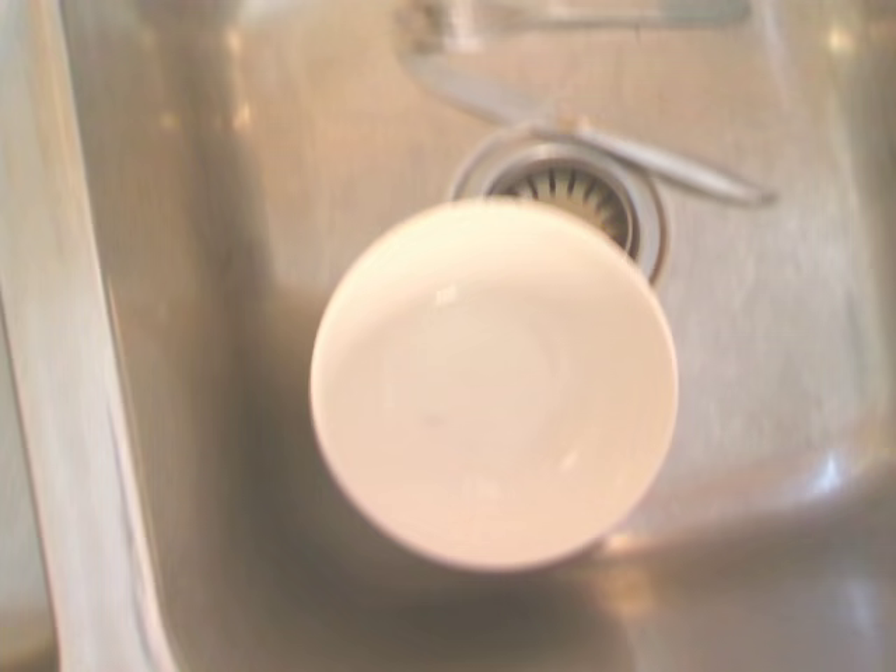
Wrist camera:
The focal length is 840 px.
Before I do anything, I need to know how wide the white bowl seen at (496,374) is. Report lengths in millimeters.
152 mm
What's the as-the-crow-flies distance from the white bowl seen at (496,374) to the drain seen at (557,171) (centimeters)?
13.0 cm
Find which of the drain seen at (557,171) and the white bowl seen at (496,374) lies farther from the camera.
the drain
